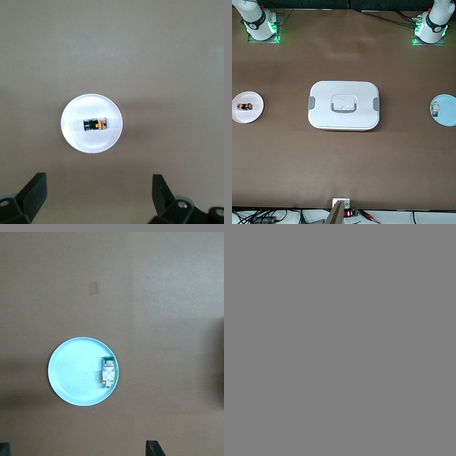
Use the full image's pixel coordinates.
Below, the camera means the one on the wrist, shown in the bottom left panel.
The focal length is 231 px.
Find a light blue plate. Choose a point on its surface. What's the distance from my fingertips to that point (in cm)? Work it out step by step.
Where the fingertips would meet: at (79, 446), depth ≈ 16.4 cm
Light blue plate: at (74, 375), depth ≈ 61.7 cm
Forward = object depth − fingertip depth = 61.7 − 16.4 = 45.3 cm
Right of the fingertips ≈ -4.2 cm
Down from the fingertips ≈ -2.0 cm
Total distance = √(forward² + right² + down²) = √(45.3² + (-4.2)² + (-2.0)²) = 45.5 cm
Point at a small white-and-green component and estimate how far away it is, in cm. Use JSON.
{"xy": [108, 373], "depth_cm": 58.4}
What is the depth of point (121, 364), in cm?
61.2
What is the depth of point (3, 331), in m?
0.602
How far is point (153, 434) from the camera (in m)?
0.645
